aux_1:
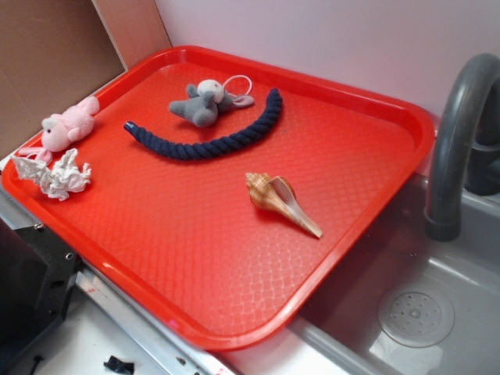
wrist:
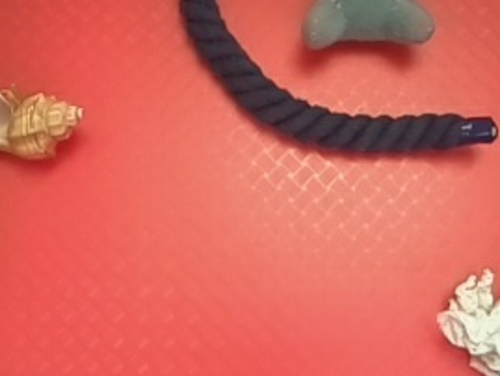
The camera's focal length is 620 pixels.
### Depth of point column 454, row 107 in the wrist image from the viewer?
About 11.7 inches.

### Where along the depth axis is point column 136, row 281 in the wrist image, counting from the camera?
About 11.1 inches.

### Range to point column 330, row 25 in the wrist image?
About 11.1 inches.

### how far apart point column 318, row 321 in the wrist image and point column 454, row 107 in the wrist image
About 4.8 inches.

